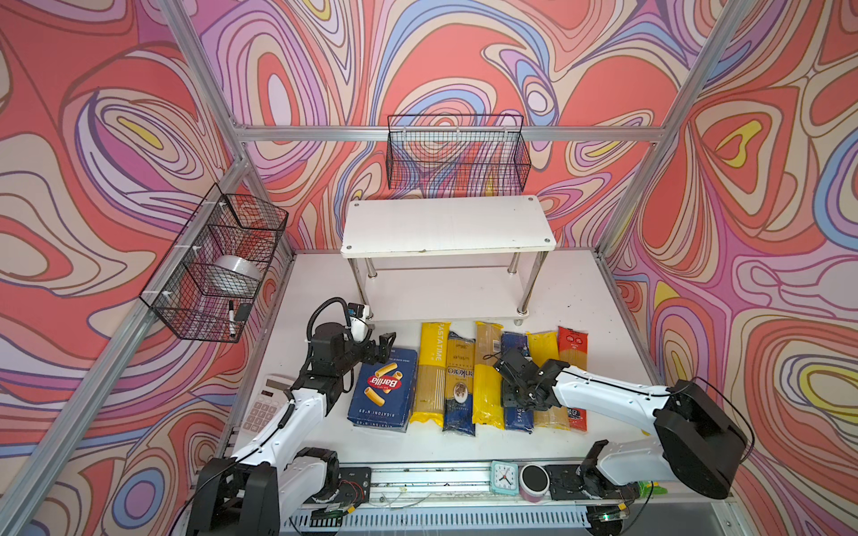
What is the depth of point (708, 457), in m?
0.423
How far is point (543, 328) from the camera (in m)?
1.020
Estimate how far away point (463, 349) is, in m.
0.951
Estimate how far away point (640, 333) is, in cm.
107.5
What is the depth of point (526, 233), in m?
0.790
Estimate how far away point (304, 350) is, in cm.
66.5
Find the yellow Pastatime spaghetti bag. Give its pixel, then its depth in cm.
(431, 378), 89.2 cm
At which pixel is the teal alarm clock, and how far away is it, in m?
(504, 475), 0.747 m
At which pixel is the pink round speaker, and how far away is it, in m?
(534, 479), 0.710 m
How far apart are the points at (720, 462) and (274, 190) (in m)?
1.219
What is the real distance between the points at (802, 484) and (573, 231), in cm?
86.6
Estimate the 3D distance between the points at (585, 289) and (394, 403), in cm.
75.5
